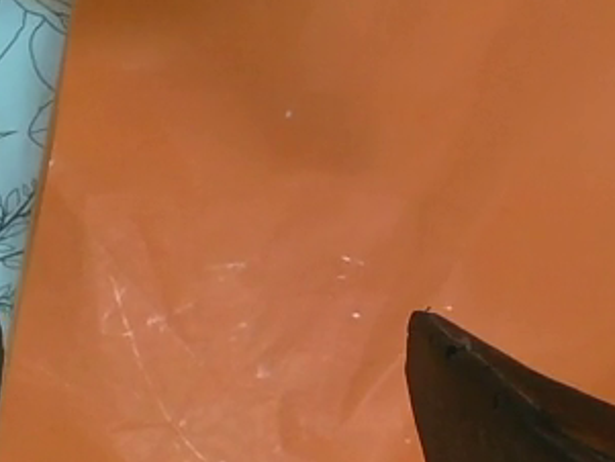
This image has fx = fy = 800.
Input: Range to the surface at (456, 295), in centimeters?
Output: 19.9 cm
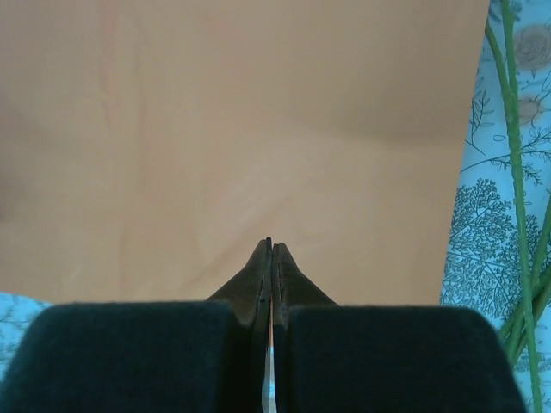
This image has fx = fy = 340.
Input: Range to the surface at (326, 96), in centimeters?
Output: 24.6 cm
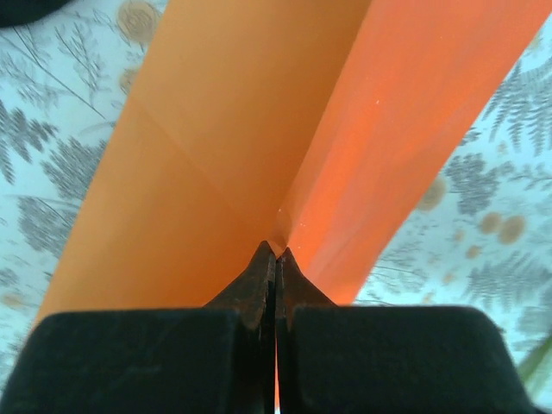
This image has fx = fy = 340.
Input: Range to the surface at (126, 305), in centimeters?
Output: 31.9 cm
